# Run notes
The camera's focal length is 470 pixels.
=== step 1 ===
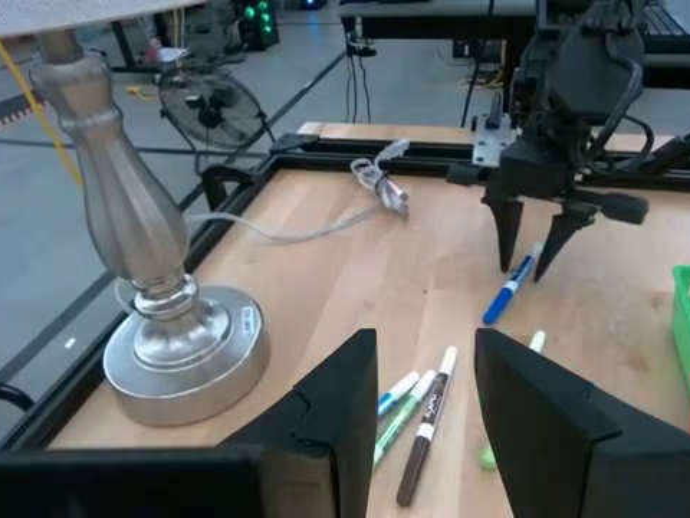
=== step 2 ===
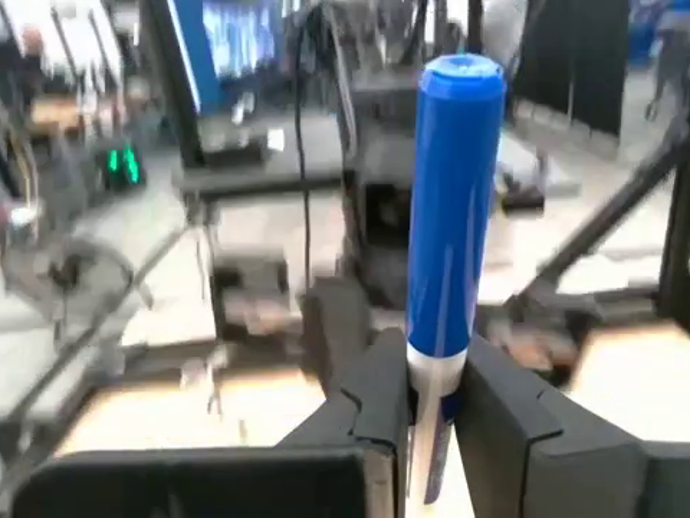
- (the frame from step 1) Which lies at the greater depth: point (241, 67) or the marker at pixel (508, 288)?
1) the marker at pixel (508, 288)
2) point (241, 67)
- 2
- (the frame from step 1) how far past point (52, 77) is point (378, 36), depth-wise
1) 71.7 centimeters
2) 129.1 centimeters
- 1
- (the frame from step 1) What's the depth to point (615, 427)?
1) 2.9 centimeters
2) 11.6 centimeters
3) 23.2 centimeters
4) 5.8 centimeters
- 4
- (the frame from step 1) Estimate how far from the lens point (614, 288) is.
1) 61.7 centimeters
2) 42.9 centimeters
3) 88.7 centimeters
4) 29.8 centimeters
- 2
